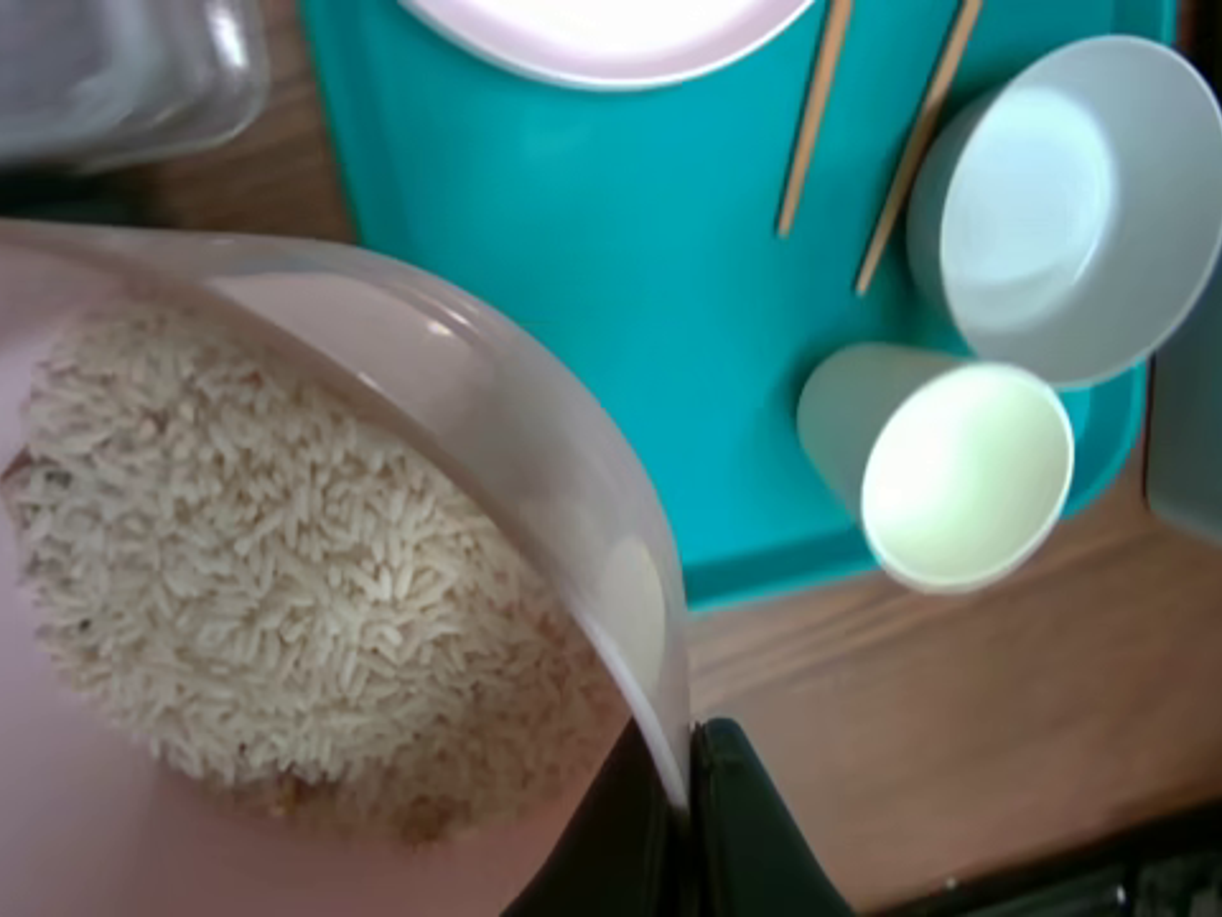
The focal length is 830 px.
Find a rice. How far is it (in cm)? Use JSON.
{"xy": [306, 627], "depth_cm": 12.2}
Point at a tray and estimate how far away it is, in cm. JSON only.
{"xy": [584, 202], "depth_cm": 29.2}
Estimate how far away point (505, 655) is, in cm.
12.1
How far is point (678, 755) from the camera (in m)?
0.075
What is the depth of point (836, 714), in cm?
40.4
